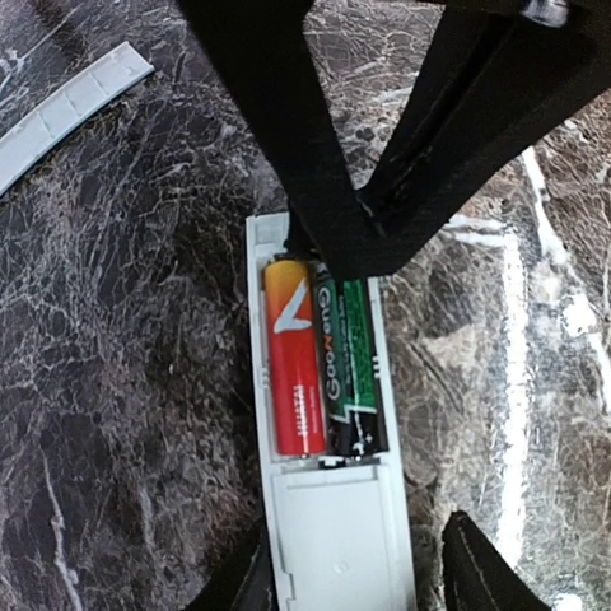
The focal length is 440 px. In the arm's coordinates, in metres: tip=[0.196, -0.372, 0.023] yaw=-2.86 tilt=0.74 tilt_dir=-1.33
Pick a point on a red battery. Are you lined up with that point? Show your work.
Red battery: at (292, 336)
Where the gripper would land if lowered vertically: (364, 538)
Offset right in the image ≈ -0.015 m
Offset up in the image ≈ 0.045 m
Image right, in the arm's axes = (cos(yaw), sin(yaw)) = (cos(-2.86), sin(-2.86)) = (-0.961, -0.278)
Image up, in the arm's axes = (-sin(yaw), cos(yaw)) = (0.278, -0.961)
Move = offset right · image right + offset up · image up = -0.015 · (-0.961, -0.278) + 0.045 · (0.278, -0.961) = (0.027, -0.039) m
Goal = tip + move = (0.196, -0.372) + (0.027, -0.039) = (0.223, -0.411) m
Length of the move = √(0.027² + (-0.039)²) = 0.047 m
Lined up (within 0.02 m)? 0.047 ≥ 0.02, so no
